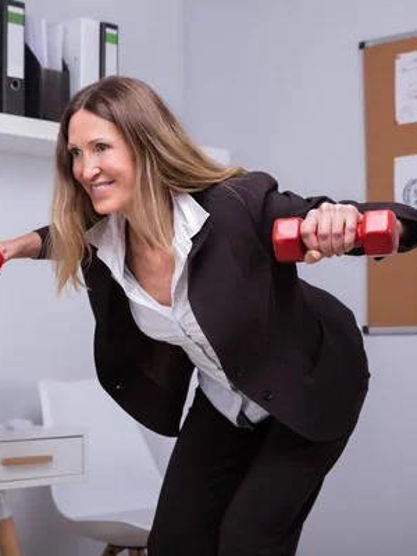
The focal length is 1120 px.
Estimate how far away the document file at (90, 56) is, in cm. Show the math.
Edge pixels: (75, 18), (75, 93)
Physical span ≈ 22.8 cm
Span in the image = 93 - 18 = 75 px
Distance = focal length * physical span / span in the image = 1120 * 22.8 / 75 = 340.5 cm
